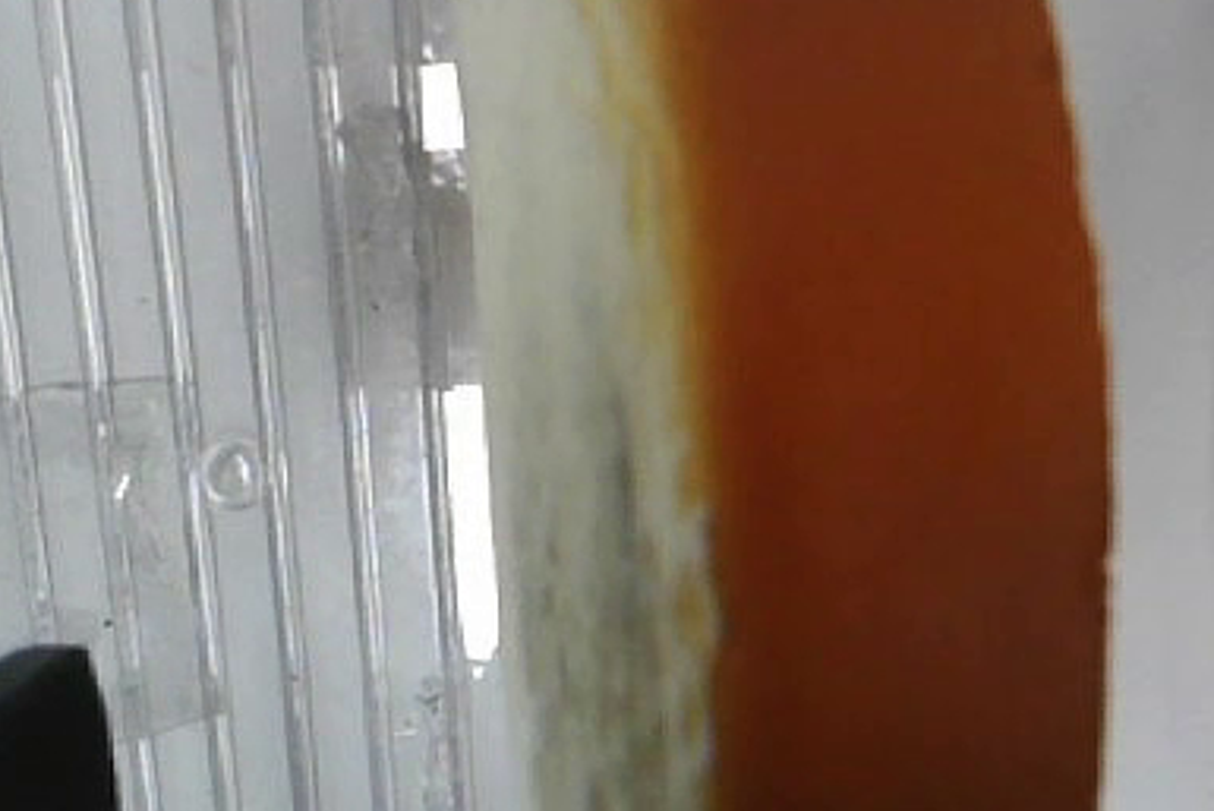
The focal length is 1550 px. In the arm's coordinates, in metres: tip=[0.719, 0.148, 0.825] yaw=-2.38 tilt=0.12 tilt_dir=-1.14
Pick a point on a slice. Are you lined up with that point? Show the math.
Slice: at (802, 443)
Spot straight below the gripper: (715, 747)
Gap right in the image ≈ 0.001 m
Gap up in the image ≈ 0.039 m
Image right, in the arm's axes = (cos(yaw), sin(yaw)) = (cos(-2.38), sin(-2.38)) = (-0.724, -0.690)
Image up, in the arm's axes = (-sin(yaw), cos(yaw)) = (0.690, -0.724)
Move = gap right × image right + gap up × image up = 0.001 × (-0.724, -0.690) + 0.039 × (0.690, -0.724) = (0.026, -0.029) m
Target = tip + move = (0.719, 0.148) + (0.026, -0.029) = (0.745, 0.119) m
Length of the move = √(0.026² + (-0.029)²) = 0.039 m
Lined up (within 0.02 m)? 0.039 ≥ 0.02, so no
